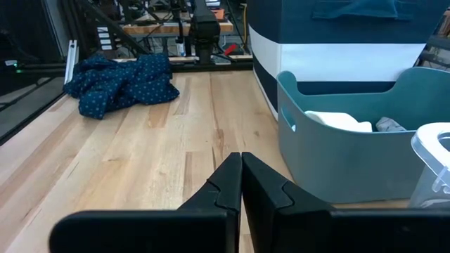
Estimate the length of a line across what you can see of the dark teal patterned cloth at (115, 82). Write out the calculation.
Physical size ≈ 26.0 cm
Endpoints: (68, 94), (170, 68)
Size in the image = √((170 − 68)² + (94 − 68)²) = 105 px
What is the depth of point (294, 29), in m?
0.34
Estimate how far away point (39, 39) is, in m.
0.71
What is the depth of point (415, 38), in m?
0.35
